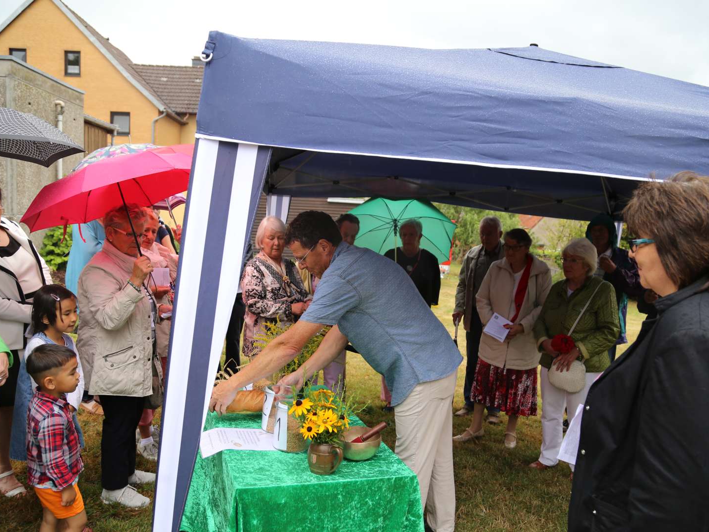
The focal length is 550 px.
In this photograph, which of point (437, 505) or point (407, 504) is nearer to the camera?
point (407, 504)

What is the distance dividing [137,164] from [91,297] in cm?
73

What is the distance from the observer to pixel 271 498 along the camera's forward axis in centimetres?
181

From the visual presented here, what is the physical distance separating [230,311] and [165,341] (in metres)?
1.68

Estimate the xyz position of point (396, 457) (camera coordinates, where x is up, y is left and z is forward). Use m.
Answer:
(-0.74, -0.16, 2.16)

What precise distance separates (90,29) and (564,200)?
72.1ft

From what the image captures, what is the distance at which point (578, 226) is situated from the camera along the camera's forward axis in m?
17.3

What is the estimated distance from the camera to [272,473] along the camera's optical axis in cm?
191

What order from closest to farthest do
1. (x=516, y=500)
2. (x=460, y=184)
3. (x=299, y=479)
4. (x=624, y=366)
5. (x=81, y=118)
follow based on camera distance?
(x=624, y=366)
(x=299, y=479)
(x=516, y=500)
(x=460, y=184)
(x=81, y=118)

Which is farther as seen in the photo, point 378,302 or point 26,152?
point 26,152

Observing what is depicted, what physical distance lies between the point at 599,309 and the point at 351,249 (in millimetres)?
2043

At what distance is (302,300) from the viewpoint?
4.02m

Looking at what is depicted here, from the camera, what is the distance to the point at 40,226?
3.07 meters

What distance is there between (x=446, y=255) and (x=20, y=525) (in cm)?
417

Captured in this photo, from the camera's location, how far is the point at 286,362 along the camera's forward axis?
7.60 feet

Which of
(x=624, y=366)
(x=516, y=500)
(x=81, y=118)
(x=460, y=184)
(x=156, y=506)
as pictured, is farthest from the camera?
(x=81, y=118)

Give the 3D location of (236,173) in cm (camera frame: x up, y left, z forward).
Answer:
(35, 45, 213)

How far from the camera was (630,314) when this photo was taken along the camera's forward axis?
14.1 meters

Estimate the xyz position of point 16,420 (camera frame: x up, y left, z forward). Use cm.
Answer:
(-80, 174, 288)

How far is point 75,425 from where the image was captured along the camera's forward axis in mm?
2792

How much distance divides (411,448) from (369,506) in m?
0.60

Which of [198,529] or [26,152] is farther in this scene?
[26,152]

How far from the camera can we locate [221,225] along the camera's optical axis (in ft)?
7.02
